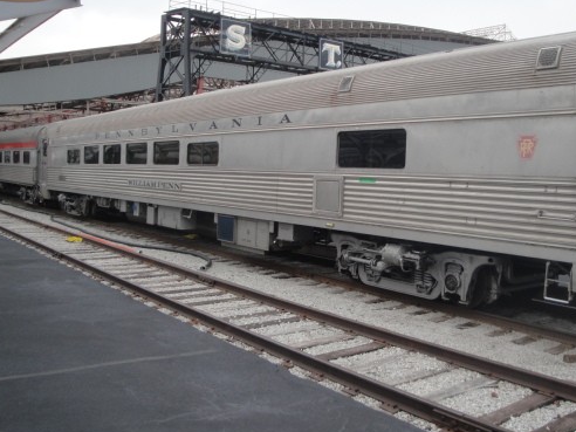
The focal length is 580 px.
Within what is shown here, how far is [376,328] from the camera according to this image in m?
6.14

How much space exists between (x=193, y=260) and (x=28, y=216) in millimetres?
10184

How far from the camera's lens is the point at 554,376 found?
5.14 m

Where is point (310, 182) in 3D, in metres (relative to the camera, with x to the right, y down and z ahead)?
(0.36, -0.53, 8.91)

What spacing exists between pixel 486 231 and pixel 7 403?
4.92 meters

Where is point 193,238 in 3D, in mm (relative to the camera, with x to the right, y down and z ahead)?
(-2374, 559, 14683)

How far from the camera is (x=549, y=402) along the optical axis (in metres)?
4.49

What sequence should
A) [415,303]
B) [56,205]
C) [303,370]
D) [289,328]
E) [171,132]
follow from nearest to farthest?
[303,370] < [289,328] < [415,303] < [171,132] < [56,205]

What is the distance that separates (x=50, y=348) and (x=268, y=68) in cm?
2593

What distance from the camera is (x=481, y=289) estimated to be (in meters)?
7.26

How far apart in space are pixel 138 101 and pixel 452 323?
39430 mm

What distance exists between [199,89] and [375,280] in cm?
2243

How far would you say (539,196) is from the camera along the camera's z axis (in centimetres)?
594

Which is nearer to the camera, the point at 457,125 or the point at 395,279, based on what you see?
the point at 457,125

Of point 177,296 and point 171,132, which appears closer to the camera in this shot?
point 177,296

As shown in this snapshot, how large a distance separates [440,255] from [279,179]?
10.9ft

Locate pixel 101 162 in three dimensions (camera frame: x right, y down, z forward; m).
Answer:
(-5.25, -1.52, 16.41)

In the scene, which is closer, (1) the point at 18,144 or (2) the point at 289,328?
(2) the point at 289,328

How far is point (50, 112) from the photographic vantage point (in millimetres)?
43746

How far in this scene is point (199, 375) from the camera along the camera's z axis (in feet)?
16.3

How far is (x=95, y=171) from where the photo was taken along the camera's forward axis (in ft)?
55.0

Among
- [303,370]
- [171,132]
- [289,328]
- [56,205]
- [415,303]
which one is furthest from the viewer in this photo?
[56,205]

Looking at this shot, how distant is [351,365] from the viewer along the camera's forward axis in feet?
17.8
